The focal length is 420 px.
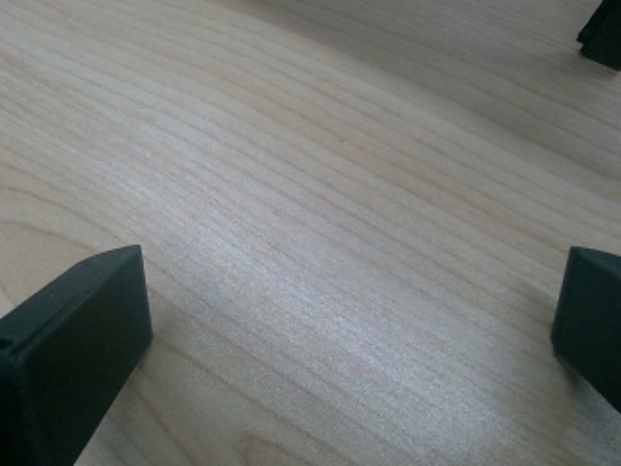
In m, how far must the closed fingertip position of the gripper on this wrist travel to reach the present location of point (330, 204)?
0.03

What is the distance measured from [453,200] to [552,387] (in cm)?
3.6

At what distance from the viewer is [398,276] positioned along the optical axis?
7.5 centimetres

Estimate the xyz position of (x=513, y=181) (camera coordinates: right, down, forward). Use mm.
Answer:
(40, -10, 83)

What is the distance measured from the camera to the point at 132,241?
79 millimetres

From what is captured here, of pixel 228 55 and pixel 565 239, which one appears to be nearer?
pixel 565 239

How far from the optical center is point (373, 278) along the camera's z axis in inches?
2.94

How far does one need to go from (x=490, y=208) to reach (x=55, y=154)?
0.293ft

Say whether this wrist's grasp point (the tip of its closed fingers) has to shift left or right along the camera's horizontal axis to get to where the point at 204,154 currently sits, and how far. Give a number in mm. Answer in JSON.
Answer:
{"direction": "left", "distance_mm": 31}

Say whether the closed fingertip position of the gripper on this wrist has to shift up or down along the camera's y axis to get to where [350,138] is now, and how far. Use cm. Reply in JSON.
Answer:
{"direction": "up", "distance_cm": 2.6}

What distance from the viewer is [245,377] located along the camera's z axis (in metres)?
0.07

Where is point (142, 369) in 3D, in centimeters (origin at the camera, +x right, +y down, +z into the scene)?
(-2.7, 2.2, 6.9)

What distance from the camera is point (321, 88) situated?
9.6cm

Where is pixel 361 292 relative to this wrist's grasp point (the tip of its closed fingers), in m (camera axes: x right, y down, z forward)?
(0.000, 0.004, -0.039)

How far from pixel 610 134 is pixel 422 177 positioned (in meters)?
0.04

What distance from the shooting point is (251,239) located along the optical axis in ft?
0.26

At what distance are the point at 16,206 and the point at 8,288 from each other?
17 millimetres

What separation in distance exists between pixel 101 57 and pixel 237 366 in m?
0.08

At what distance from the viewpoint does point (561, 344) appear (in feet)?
0.21

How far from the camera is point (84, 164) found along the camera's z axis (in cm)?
8.7

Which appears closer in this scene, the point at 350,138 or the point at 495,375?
the point at 495,375

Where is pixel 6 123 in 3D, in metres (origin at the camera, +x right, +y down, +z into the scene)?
(-0.067, -0.024, 0.092)

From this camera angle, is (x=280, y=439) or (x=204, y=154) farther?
(x=204, y=154)

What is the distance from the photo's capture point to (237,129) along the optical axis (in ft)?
0.30

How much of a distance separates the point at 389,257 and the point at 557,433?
0.04m
